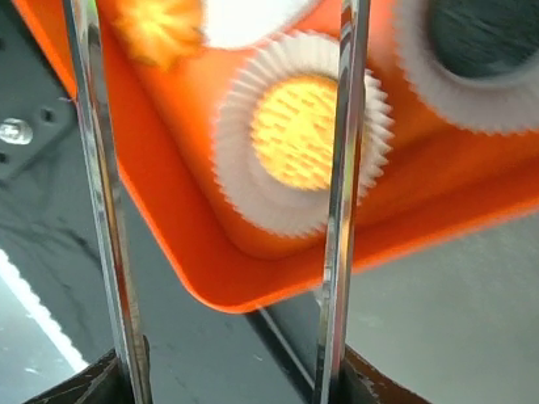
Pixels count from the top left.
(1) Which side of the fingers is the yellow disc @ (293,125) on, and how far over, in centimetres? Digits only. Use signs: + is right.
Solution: 2.4
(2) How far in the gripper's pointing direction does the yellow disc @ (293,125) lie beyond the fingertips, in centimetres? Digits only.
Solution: 10.6
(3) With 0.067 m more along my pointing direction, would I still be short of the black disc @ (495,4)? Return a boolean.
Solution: true
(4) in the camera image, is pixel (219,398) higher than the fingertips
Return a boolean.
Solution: false
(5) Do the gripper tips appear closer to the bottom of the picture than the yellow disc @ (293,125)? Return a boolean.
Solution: true
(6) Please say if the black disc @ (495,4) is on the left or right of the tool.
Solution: right
